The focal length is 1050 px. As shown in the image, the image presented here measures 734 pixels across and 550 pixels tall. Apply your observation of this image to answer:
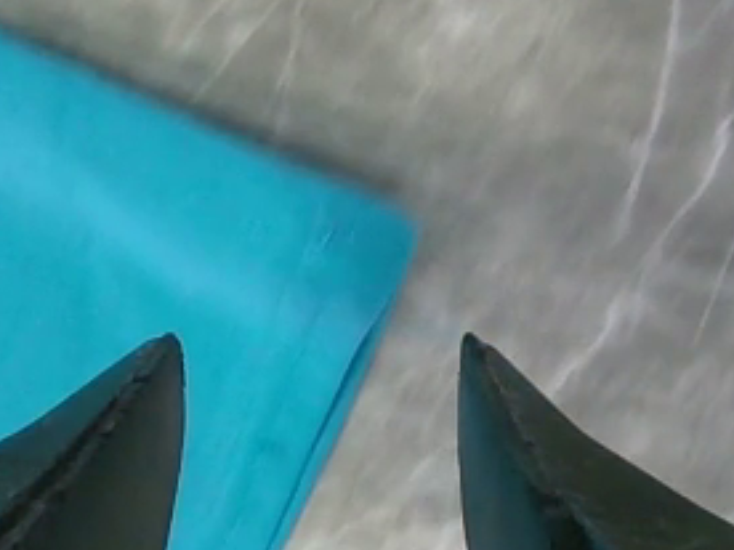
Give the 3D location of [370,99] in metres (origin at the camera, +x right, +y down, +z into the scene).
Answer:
(0.001, -0.035, 0.206)

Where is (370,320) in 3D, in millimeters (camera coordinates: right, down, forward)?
(1, 10, 226)

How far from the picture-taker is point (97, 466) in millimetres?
102

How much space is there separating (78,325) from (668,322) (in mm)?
128

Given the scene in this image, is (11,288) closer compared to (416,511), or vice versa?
(11,288)

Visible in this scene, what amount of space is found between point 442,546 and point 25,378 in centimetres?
10.4

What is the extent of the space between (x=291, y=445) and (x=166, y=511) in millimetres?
101

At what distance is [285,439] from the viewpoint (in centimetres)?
23.8

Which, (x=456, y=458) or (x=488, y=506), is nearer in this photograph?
(x=488, y=506)

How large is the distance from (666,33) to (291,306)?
0.094 m

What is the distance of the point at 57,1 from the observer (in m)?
0.195

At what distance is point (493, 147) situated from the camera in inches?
8.30

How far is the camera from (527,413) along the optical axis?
11.4 centimetres

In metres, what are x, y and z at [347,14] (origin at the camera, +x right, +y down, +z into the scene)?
(-0.004, -0.050, 0.199)

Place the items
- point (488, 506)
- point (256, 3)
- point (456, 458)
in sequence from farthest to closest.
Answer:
point (456, 458) → point (256, 3) → point (488, 506)

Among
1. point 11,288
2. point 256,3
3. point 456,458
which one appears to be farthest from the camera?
point 456,458

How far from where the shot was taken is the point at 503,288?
224mm

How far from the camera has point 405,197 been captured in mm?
215

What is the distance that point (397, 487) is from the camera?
24.4 cm

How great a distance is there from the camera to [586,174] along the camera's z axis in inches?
8.43

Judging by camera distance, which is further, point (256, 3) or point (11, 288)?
point (11, 288)

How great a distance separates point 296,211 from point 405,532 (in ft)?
0.280

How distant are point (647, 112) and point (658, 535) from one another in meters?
0.142
